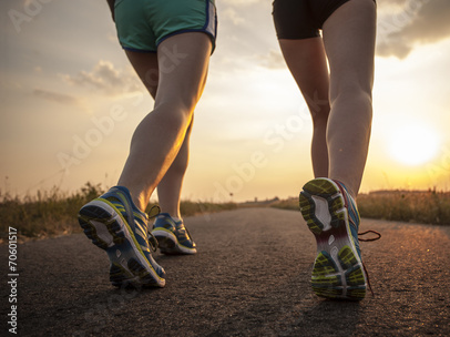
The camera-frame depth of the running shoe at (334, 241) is 81cm.
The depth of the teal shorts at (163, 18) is 117cm.
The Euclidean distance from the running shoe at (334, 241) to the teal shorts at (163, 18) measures 83cm.
